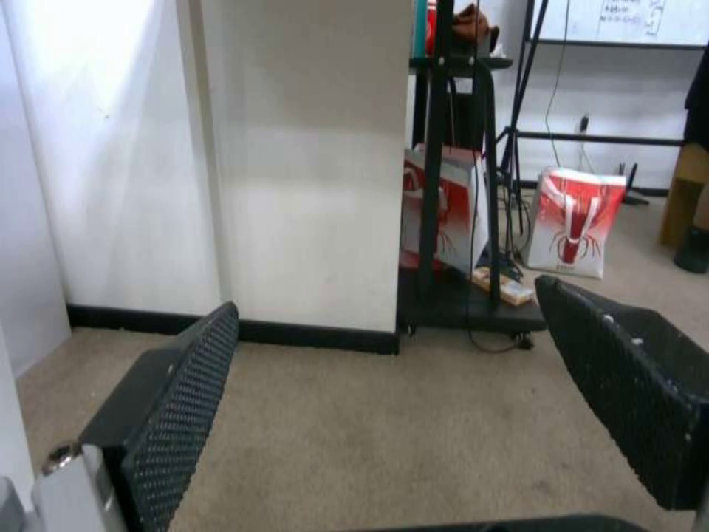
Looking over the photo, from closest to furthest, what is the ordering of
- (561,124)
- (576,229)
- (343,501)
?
(343,501) < (576,229) < (561,124)

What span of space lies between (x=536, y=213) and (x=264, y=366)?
1.126 m

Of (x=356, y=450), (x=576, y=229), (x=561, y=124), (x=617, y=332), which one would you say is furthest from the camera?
(x=561, y=124)

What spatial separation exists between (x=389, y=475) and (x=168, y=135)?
73.3cm

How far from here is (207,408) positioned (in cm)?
9.4

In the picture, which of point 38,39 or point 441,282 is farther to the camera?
point 441,282

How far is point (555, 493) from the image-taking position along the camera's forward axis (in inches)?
24.89

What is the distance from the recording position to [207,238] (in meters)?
0.788

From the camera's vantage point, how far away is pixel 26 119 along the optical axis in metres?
0.815

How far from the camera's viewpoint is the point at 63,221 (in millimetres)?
901

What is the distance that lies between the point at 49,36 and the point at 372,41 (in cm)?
71.7

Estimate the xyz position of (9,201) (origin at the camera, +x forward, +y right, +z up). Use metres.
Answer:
(0.780, -0.766, 0.118)

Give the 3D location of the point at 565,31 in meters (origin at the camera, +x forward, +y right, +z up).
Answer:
(2.228, 1.311, 1.133)

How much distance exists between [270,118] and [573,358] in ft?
2.588

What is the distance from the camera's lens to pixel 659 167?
2616mm

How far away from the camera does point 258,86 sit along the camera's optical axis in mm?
776

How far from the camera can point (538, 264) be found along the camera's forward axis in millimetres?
1450

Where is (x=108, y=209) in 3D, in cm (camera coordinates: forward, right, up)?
(88.6, -61.7, 11.8)

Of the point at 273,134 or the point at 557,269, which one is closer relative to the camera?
the point at 273,134

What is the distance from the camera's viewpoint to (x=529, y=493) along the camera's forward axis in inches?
24.79

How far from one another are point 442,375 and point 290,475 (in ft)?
1.362

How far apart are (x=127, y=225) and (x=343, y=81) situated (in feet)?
1.990

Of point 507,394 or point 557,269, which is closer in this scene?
point 507,394
